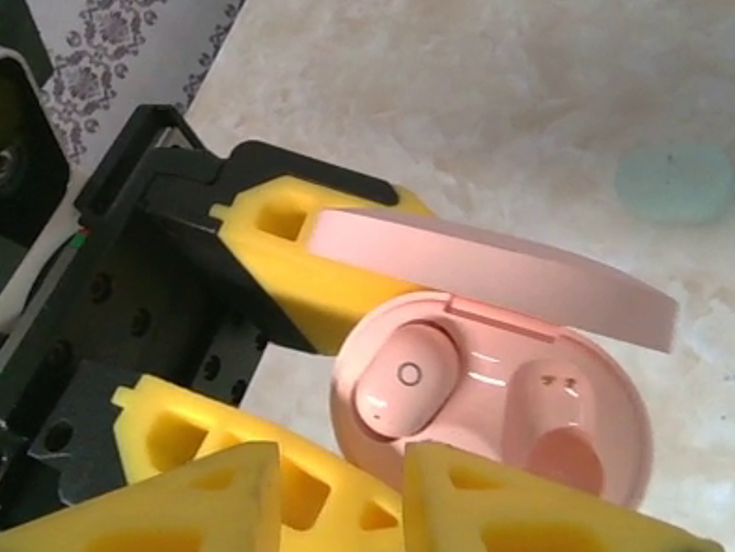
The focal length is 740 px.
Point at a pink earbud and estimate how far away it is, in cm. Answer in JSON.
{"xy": [405, 383], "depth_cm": 13.2}
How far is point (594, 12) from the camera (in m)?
0.49
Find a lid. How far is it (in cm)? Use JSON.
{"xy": [547, 284], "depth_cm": 9.9}
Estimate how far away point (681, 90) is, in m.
0.43
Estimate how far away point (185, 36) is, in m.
0.75
